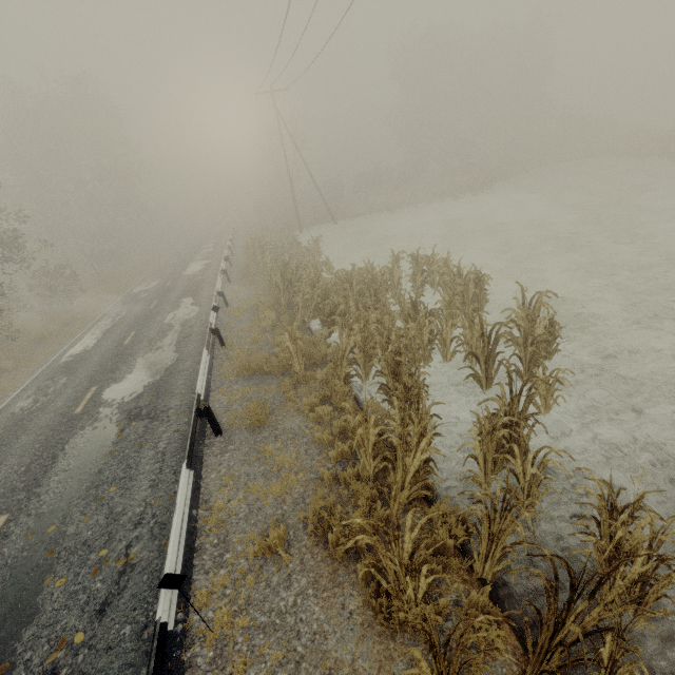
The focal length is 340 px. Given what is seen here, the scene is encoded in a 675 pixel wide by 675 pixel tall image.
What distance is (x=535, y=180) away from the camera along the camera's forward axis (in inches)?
1248

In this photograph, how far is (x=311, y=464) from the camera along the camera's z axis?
6520 mm

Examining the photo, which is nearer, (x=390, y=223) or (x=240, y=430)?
(x=240, y=430)

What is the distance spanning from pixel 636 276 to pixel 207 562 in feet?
47.6

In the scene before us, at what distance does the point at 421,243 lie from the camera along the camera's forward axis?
21844mm

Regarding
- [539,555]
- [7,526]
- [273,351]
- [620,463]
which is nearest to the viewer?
[539,555]

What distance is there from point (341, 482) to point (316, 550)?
43.9 inches

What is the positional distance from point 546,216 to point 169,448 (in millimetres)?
22784

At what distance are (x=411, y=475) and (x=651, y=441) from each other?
433 cm

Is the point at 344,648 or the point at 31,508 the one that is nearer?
the point at 344,648

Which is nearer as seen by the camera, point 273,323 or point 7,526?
point 7,526

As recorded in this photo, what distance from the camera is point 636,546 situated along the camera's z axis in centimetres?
328

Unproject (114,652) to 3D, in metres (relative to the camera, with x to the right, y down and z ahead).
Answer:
(-2.80, 3.95, 4.24)

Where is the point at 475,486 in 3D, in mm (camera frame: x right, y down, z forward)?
(2331, 2527, 5715)

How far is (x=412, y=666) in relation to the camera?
3.67 metres

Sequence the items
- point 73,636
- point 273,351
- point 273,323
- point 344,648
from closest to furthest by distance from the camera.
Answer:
point 344,648 → point 73,636 → point 273,351 → point 273,323

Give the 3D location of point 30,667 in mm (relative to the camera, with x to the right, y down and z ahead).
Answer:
(-3879, 4158, 4258)

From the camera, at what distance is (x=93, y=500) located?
661cm

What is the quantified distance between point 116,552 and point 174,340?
9.31 m

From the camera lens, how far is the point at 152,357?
12500 millimetres
